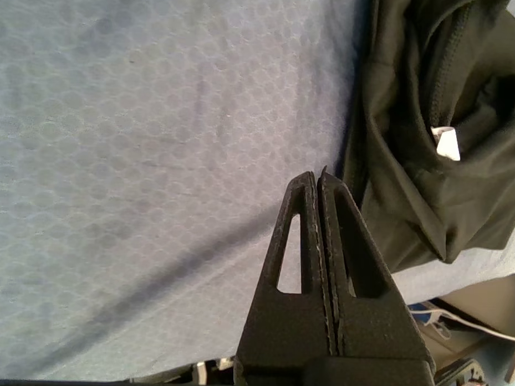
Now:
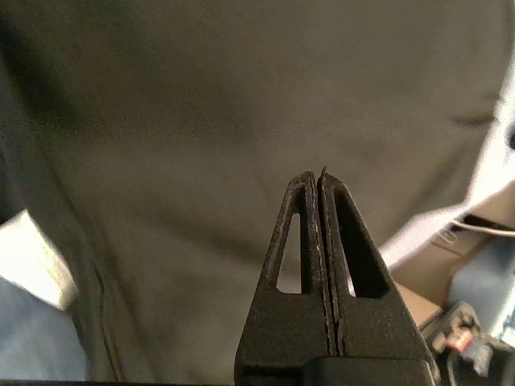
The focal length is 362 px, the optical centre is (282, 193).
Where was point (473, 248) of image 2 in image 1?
[466, 349]
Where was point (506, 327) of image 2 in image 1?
out of view
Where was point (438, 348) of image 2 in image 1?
out of view
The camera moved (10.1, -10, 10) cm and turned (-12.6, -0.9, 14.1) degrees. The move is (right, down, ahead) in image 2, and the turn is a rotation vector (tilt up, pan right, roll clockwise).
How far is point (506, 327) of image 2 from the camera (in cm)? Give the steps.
Match in image 1: out of view, so can't triangulate
Depth by eye ≈ 130.6 cm
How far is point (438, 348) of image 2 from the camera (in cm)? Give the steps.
Match in image 1: out of view, so can't triangulate
Depth by eye ≈ 47.2 cm
